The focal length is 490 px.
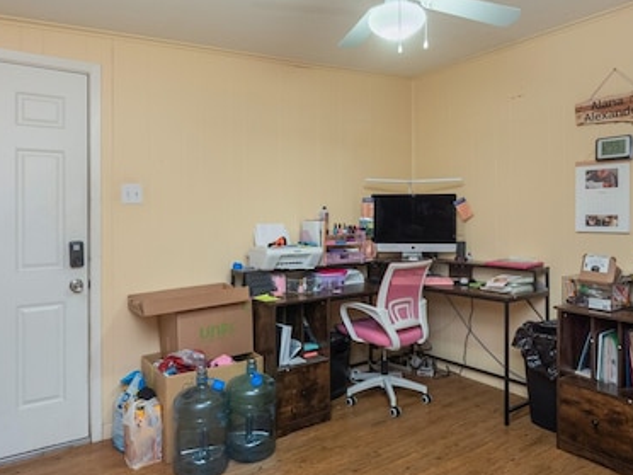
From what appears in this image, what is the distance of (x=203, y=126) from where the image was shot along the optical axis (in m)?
3.23

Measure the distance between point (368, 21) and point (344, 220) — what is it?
7.04 feet

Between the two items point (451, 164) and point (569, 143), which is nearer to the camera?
point (569, 143)

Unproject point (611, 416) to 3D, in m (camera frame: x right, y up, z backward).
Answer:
(1.47, -0.88, -2.43)

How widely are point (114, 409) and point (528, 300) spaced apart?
2.71m

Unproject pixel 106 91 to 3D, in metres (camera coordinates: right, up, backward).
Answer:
(-1.26, 0.88, -2.92)

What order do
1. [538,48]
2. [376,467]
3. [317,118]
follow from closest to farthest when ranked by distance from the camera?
[376,467] → [538,48] → [317,118]

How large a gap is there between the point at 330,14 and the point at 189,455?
248cm

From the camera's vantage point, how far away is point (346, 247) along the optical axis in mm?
3585

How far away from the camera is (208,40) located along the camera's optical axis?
306 cm

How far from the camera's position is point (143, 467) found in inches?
105

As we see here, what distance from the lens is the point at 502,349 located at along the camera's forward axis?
351 cm

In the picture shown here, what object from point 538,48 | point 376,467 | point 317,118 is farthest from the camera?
point 317,118

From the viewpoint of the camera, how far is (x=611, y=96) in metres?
2.75

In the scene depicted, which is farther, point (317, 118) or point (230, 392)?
point (317, 118)

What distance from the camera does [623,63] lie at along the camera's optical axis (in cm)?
268

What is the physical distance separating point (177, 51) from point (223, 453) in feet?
7.94

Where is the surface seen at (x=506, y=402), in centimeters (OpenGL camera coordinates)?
(116, -100, -300)

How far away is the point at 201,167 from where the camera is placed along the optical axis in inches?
128

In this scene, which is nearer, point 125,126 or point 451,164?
point 125,126

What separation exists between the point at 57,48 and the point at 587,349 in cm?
345

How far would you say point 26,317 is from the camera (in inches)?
110

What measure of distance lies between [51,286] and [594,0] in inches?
134
